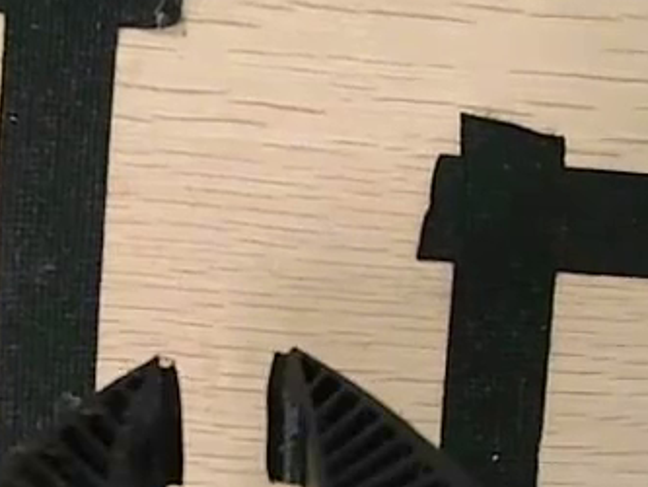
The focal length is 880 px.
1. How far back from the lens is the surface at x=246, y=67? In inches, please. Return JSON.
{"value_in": 6.1}
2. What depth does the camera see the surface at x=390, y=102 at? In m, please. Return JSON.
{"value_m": 0.158}
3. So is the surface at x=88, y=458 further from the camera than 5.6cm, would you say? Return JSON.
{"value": true}
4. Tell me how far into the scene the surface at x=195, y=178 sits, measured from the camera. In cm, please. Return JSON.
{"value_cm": 15.3}
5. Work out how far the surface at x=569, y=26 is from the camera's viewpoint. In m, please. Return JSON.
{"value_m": 0.162}
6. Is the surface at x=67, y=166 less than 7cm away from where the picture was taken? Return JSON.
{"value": false}
